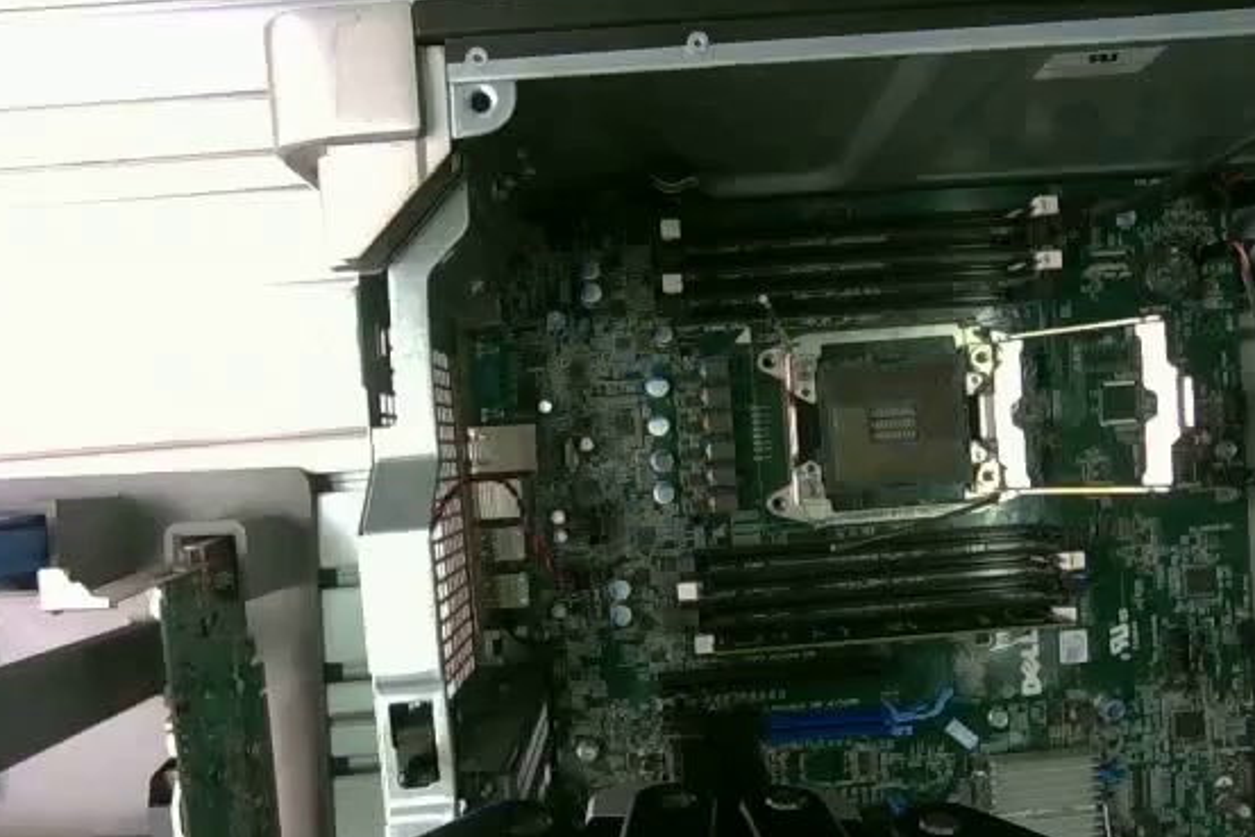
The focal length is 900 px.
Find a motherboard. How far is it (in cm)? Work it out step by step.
Pixel: (868, 475)
Edge pixels: (486, 563), (1246, 537)
Size in the image = √((1246 − 486)² + (563 − 537)²) = 760 px
Real size ≈ 30.2 cm
Depth = focal length × real size ÷ size in the image = 900 × 30.2 ÷ 760 = 35.8 cm
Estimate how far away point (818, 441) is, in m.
0.349
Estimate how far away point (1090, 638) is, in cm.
35.6
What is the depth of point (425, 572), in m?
0.202
